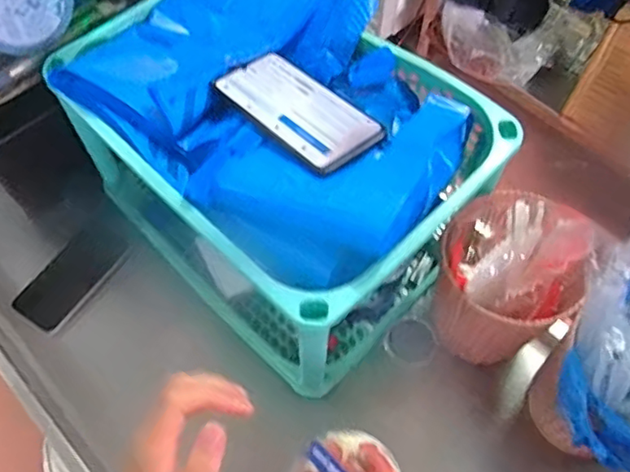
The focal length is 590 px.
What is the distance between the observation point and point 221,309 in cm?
70.8

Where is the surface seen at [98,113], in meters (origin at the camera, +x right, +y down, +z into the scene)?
(-0.195, -0.111, 0.531)

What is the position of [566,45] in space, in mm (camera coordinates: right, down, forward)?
(699, -532, 1638)

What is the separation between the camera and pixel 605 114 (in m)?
1.514

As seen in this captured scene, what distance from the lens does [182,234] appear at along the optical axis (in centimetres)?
73.0

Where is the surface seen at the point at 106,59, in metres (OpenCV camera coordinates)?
(-0.203, -0.172, 0.571)

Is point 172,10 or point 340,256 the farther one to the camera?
point 172,10

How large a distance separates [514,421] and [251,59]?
0.468m

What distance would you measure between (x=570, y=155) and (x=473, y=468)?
1.260 meters

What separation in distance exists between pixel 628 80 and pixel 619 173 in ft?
0.855

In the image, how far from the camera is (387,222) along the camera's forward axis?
1.527 feet

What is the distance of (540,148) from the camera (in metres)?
1.701

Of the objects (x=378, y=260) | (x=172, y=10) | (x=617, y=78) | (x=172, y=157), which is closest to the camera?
(x=378, y=260)

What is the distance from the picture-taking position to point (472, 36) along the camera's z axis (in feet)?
5.541

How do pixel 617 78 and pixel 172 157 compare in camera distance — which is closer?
pixel 172 157

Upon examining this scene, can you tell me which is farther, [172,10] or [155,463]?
[172,10]

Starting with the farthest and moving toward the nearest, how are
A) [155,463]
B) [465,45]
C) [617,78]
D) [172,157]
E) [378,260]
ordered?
[465,45] > [617,78] > [172,157] > [378,260] > [155,463]

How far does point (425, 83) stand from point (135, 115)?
0.279m

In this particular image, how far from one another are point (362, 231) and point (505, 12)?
1470 mm

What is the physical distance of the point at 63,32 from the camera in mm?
593

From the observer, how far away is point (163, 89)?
529mm

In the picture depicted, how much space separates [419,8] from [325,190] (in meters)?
1.575

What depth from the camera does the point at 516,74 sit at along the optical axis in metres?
1.651
